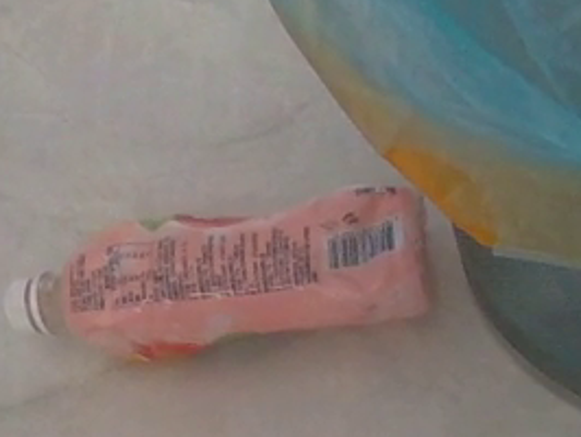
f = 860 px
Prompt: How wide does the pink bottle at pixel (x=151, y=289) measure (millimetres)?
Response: 56

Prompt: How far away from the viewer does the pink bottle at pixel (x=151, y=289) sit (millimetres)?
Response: 391

